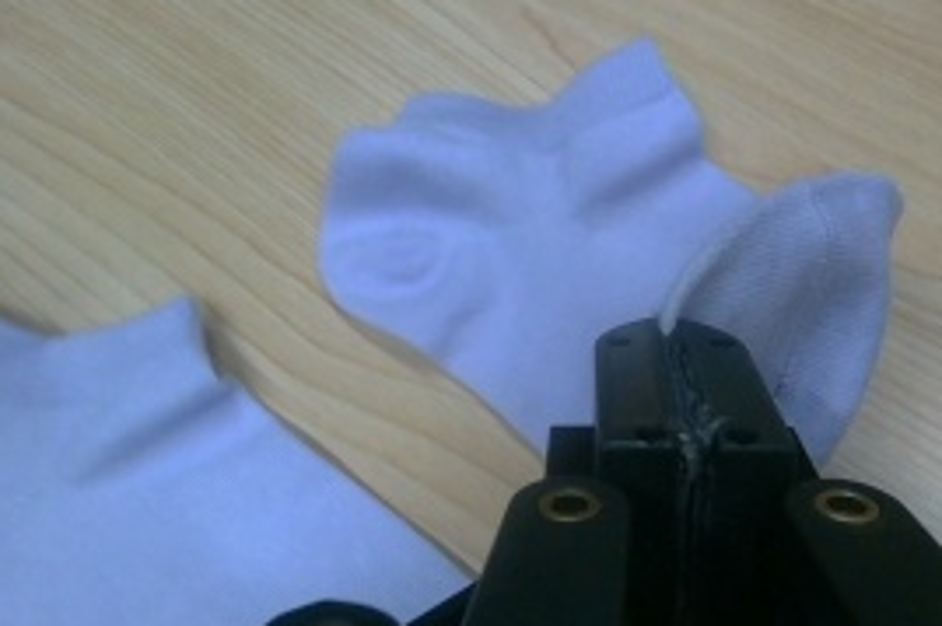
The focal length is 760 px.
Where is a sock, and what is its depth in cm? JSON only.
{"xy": [520, 225], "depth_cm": 18.3}
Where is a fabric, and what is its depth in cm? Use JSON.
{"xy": [117, 519], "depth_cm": 16.3}
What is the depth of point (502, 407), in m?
0.171
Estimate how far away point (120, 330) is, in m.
0.174
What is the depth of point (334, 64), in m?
0.210
